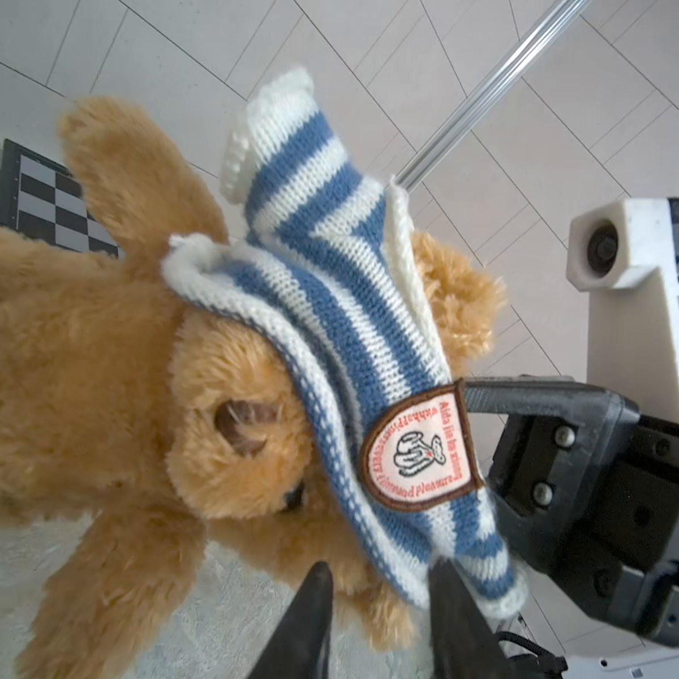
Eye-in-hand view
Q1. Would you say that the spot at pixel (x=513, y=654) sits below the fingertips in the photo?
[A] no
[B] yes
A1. [B] yes

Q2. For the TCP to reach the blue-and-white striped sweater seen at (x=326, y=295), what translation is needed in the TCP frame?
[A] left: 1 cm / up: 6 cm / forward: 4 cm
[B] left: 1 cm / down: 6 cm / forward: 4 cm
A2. [A] left: 1 cm / up: 6 cm / forward: 4 cm

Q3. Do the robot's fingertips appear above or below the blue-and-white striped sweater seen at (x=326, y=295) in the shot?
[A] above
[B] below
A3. [B] below

